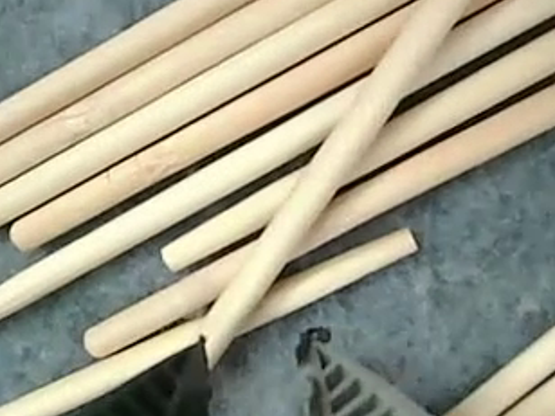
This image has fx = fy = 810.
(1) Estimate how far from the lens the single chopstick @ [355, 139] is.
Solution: The depth is 12.3 centimeters.
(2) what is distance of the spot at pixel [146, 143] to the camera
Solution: The spot at pixel [146, 143] sits about 13.0 centimeters away.
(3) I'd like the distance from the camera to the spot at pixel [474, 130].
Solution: Approximately 12.6 centimeters.
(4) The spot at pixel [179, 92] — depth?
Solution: Maybe 12.7 centimeters.
